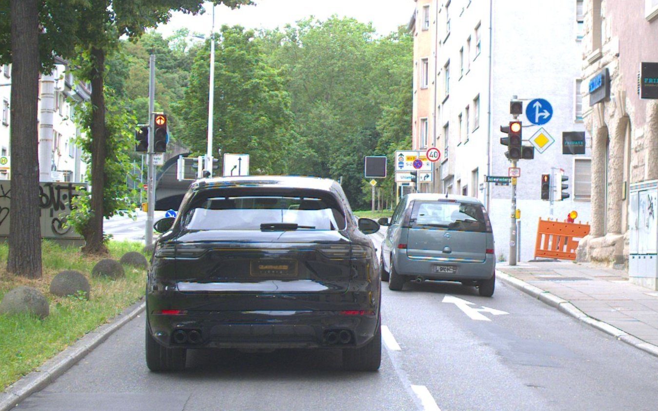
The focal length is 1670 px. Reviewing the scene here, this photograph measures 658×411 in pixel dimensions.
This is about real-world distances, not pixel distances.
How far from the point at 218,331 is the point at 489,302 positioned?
1218 centimetres

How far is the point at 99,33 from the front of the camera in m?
28.0

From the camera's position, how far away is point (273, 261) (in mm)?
13142

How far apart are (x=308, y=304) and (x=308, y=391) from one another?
2.30 ft

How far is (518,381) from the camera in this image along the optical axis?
14.3m

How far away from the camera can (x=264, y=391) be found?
1276 cm

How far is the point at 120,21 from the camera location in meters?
27.7

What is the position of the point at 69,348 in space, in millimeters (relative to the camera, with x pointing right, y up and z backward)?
(-2309, -1269, -14869)

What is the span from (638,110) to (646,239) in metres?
5.26

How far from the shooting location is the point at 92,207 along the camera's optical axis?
3248 cm

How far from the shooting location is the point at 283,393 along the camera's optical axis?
501 inches

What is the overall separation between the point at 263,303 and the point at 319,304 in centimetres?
44

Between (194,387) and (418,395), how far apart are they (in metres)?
1.80

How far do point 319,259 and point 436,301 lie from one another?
1120 centimetres

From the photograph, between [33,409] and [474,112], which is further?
[474,112]

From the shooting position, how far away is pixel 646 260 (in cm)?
2850

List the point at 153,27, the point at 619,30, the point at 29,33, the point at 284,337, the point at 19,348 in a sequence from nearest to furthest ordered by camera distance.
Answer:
the point at 284,337, the point at 19,348, the point at 29,33, the point at 153,27, the point at 619,30

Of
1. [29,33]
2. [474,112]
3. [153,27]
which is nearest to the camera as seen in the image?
[29,33]

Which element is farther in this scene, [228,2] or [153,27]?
[228,2]

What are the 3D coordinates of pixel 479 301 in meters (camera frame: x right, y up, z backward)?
(2.22, -1.41, -24.59)

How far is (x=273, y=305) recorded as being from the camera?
13091mm

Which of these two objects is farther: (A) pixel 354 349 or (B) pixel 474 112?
(B) pixel 474 112

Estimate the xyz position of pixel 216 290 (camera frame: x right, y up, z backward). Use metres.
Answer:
(-0.88, -0.66, -13.07)
